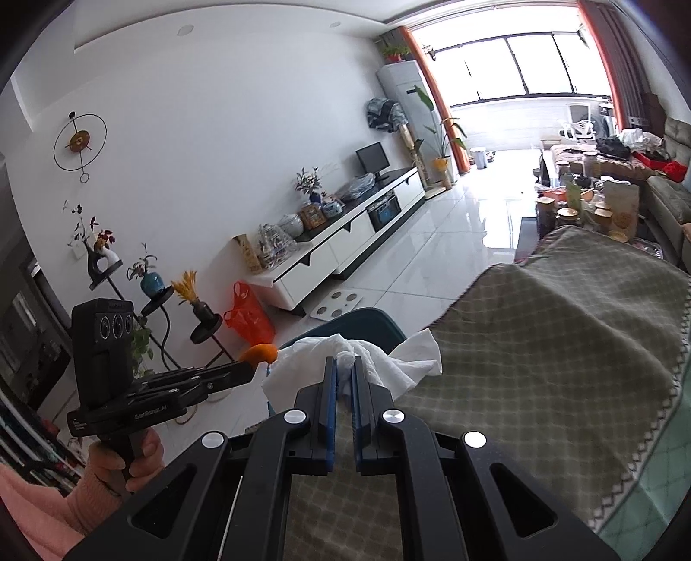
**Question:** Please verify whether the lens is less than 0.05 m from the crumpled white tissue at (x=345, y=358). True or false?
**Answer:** False.

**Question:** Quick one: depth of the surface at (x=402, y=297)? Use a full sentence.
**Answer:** The camera sees the surface at (x=402, y=297) at a depth of 1.50 m.

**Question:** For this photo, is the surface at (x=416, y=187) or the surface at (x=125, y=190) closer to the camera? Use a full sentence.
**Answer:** Of the surface at (x=125, y=190) and the surface at (x=416, y=187), the one nearer the lens is the surface at (x=125, y=190).

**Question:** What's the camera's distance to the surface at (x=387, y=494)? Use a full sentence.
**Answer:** The camera sees the surface at (x=387, y=494) at a depth of 0.14 m.

